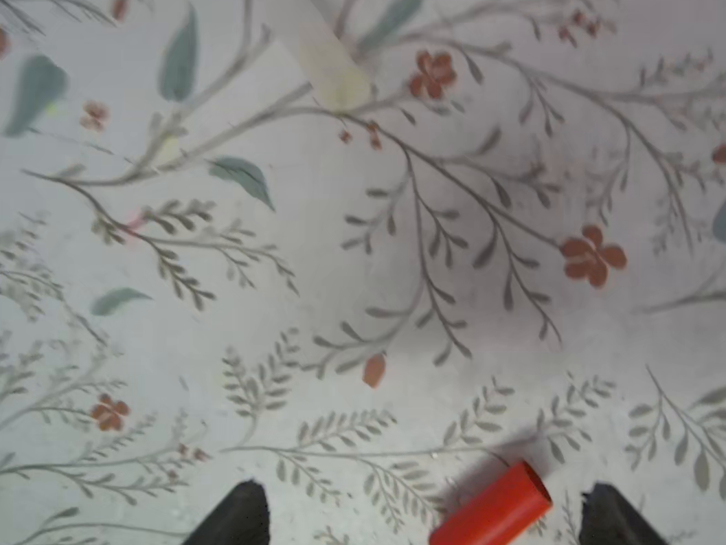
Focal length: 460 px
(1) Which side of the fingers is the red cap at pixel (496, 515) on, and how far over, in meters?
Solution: right 0.023 meters
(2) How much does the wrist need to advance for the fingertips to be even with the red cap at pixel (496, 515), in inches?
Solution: ~1.3 inches
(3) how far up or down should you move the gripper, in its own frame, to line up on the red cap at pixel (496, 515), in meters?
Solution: down 0.048 meters
